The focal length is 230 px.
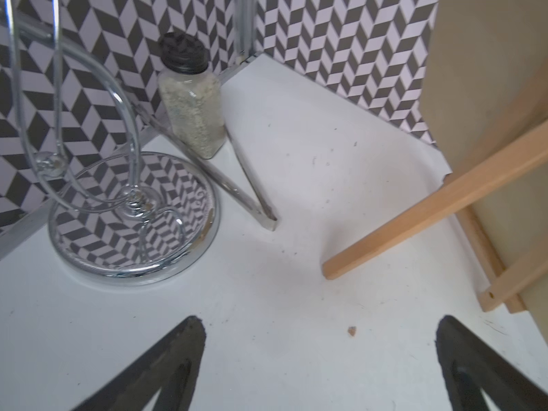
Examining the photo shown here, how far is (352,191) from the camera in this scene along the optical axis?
14.94 inches

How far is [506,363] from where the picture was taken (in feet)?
0.19

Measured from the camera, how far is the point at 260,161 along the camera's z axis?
14.98 inches

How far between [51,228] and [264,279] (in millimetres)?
228

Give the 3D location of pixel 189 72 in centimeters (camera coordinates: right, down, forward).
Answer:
(-9.3, -14.0, 27.1)

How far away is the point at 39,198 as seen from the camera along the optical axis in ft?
1.02

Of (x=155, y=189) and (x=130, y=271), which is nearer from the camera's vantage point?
(x=130, y=271)

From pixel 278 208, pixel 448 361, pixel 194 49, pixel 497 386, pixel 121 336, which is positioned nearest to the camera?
pixel 497 386

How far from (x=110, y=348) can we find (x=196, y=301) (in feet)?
0.25

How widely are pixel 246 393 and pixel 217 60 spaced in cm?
52.5

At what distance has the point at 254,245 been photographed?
29.8cm

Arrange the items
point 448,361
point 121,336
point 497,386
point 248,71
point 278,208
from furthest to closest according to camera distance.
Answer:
1. point 248,71
2. point 278,208
3. point 121,336
4. point 448,361
5. point 497,386

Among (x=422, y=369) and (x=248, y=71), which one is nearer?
(x=422, y=369)

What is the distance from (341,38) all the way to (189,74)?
331mm

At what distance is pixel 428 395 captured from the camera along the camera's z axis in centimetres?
22.6

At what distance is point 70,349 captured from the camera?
0.22 metres

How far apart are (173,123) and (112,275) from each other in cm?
19.1

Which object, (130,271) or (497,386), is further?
(130,271)

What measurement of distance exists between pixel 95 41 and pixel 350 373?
45.7 centimetres

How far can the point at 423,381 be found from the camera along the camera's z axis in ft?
0.76

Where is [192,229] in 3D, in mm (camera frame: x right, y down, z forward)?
(-95, 28, 284)

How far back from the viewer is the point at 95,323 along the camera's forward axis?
23.3 cm

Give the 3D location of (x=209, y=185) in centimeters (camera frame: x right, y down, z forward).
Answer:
(-8.4, -2.4, 31.9)
